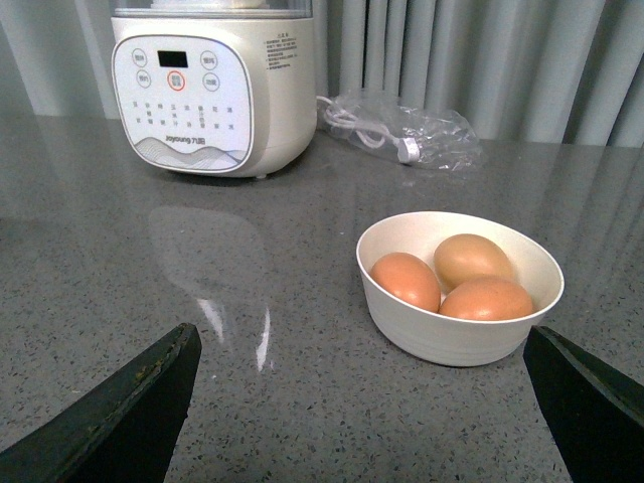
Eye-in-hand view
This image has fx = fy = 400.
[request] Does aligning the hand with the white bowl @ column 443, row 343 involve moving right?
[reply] Yes
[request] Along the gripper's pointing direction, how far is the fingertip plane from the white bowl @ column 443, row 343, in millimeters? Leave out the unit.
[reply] 80
